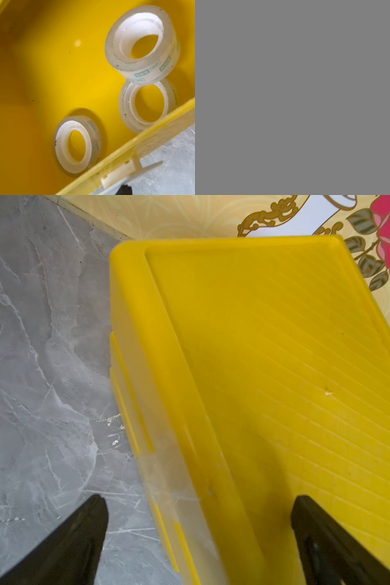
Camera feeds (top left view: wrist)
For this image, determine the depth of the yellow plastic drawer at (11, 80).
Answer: It's 21.2cm away.
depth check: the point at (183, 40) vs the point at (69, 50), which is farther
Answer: the point at (69, 50)
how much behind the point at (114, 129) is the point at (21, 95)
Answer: That's about 5.8cm.
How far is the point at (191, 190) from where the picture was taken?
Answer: 18.1cm from the camera.
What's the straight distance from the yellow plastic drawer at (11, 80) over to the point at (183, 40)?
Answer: The distance is about 16.3cm.
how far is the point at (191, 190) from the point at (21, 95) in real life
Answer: Roughly 18.8cm.
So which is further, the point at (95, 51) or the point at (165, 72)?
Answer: The point at (95, 51) is deeper.
